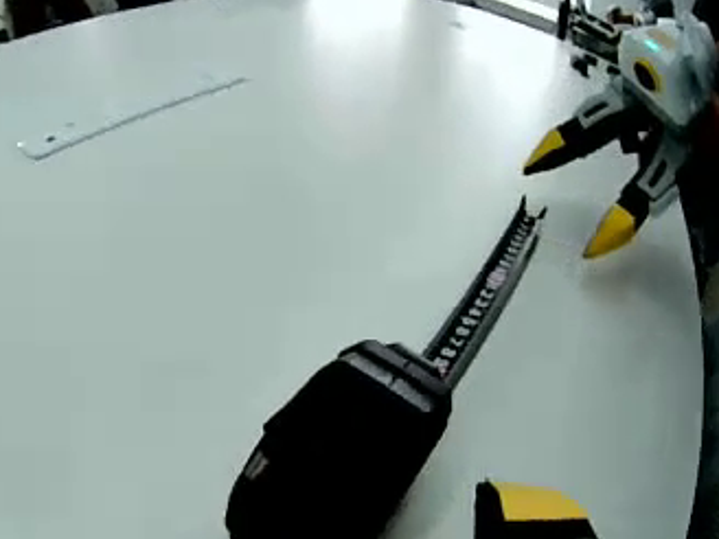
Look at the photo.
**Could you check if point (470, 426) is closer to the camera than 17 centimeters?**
no

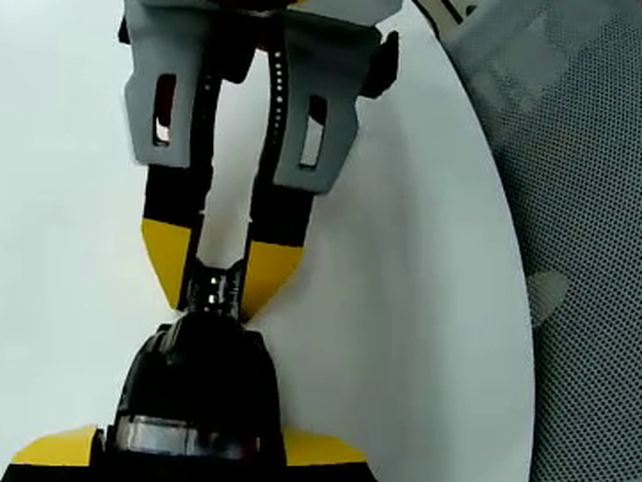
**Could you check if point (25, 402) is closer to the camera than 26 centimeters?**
yes

